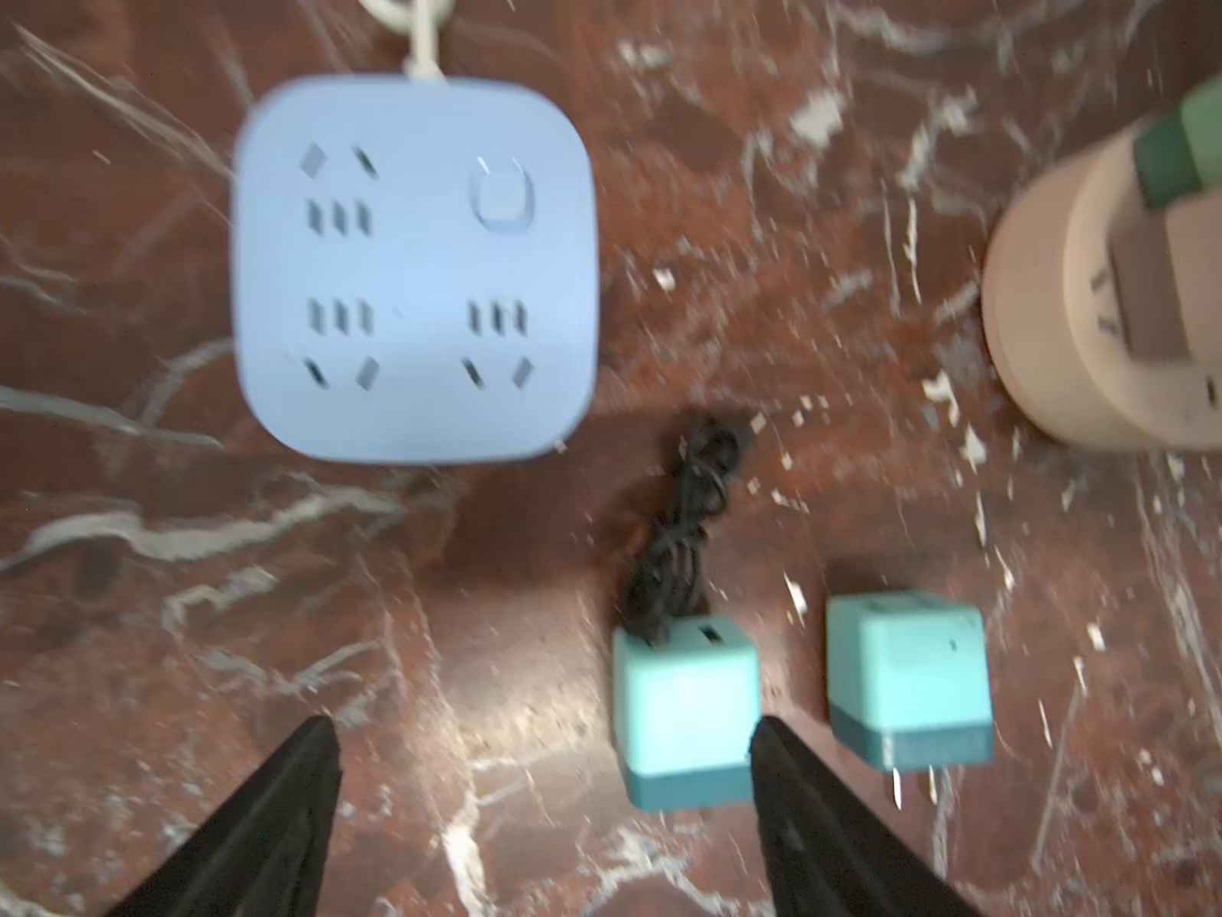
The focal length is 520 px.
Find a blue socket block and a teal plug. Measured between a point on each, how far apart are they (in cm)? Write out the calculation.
Blue socket block: at (904, 641), depth ≈ 15.7 cm
Teal plug: at (685, 689), depth ≈ 14.8 cm
Offset across the image ≈ 7.0 cm
Depth offset = 15.7 − 14.8 = 0.9 cm
Total distance = √(offset across the image² + depth offset²) = √(7.0² + 0.9²) = 7.1 cm
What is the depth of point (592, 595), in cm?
17.5
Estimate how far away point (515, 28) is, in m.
0.17
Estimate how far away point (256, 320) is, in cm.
13.7
